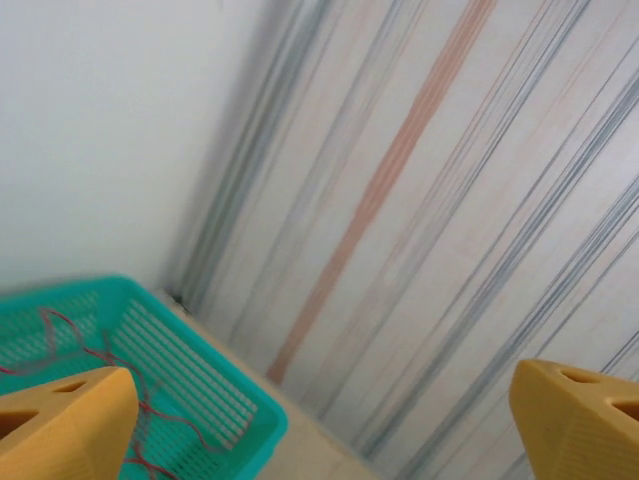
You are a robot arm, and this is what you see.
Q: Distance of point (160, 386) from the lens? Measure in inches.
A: approximately 22.3 inches
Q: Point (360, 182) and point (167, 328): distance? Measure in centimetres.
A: approximately 37.6 centimetres
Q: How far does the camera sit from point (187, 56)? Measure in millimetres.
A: approximately 572 millimetres
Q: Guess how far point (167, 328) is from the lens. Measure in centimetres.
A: approximately 56.6 centimetres
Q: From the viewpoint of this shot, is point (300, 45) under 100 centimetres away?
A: yes
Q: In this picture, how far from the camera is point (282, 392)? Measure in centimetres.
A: approximately 76.4 centimetres
